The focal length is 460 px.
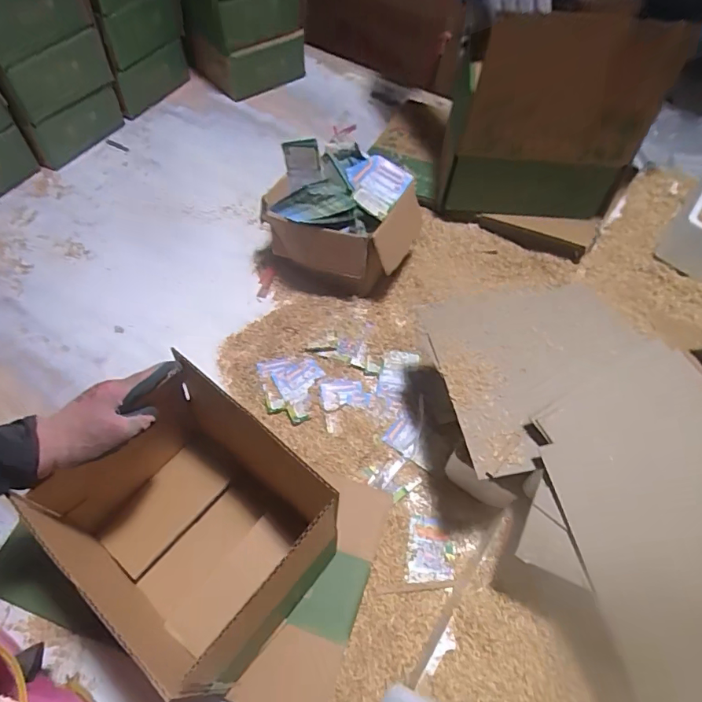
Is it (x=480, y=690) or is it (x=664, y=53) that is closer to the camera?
(x=480, y=690)

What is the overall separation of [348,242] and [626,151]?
43.5cm

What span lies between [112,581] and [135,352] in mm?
345

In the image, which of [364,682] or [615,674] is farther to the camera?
[364,682]

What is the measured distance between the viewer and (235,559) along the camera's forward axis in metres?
0.511

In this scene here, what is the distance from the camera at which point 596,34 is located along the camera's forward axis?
63.0cm

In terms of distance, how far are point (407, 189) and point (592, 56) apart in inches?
10.65

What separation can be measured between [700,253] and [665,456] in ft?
1.436

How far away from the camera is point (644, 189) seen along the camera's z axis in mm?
869

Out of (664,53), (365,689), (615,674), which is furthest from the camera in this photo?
(664,53)

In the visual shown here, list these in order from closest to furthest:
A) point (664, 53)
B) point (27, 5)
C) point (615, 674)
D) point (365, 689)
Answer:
point (615, 674)
point (365, 689)
point (664, 53)
point (27, 5)

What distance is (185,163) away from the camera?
38.30 inches

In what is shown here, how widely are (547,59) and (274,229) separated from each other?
41.7 cm

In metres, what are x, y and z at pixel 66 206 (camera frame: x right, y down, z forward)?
(-0.538, -0.262, 0.890)

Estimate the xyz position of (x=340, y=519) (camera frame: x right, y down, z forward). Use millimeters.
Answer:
(-14, 215, 559)

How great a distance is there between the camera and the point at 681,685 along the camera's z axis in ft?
1.227

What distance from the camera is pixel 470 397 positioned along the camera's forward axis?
0.528 m

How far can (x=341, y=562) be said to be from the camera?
527 millimetres

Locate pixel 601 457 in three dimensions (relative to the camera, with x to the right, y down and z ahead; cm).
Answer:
(24.6, 11.0, 45.9)

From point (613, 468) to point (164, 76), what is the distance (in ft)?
3.769

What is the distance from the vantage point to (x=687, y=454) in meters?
0.443

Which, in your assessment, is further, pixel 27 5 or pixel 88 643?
pixel 27 5

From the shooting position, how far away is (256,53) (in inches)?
40.60
